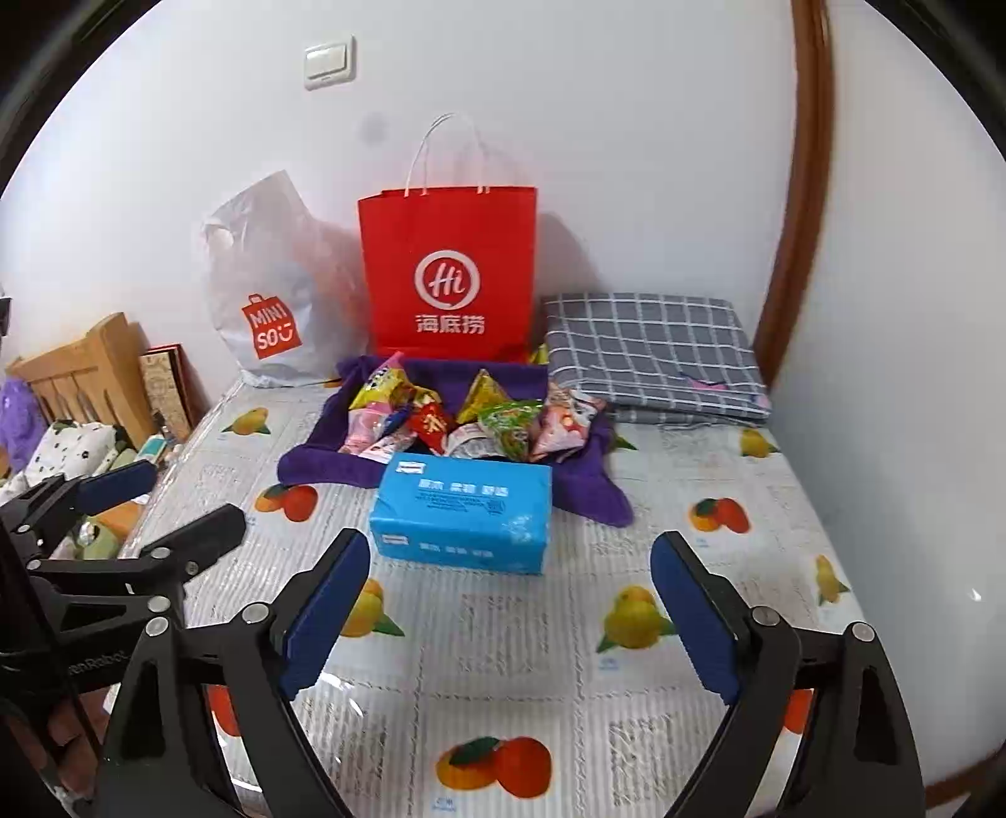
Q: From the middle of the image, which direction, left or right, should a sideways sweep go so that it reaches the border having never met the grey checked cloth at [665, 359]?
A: left
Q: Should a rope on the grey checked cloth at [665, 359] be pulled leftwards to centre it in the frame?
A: yes
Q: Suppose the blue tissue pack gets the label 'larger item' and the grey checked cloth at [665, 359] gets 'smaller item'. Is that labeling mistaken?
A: yes
